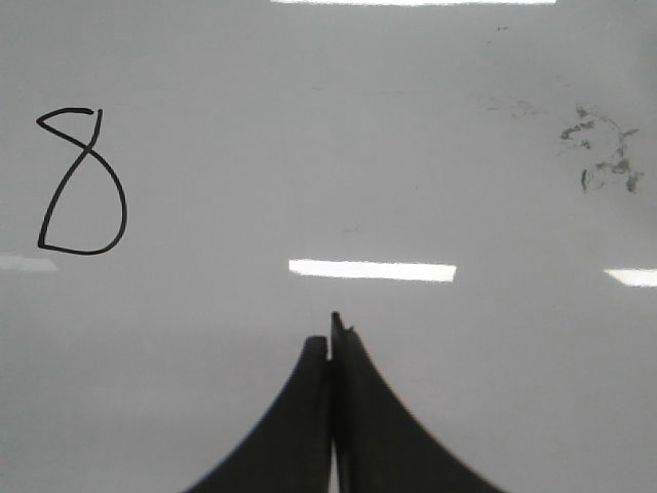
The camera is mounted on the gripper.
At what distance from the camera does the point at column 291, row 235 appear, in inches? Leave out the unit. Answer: 12.9
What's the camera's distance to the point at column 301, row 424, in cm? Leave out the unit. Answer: 7.7
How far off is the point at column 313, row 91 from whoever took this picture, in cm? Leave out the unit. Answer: 33.6
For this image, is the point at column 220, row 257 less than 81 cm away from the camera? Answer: yes
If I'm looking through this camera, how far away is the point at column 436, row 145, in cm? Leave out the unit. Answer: 32.8
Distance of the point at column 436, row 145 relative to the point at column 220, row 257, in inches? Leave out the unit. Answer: 6.3
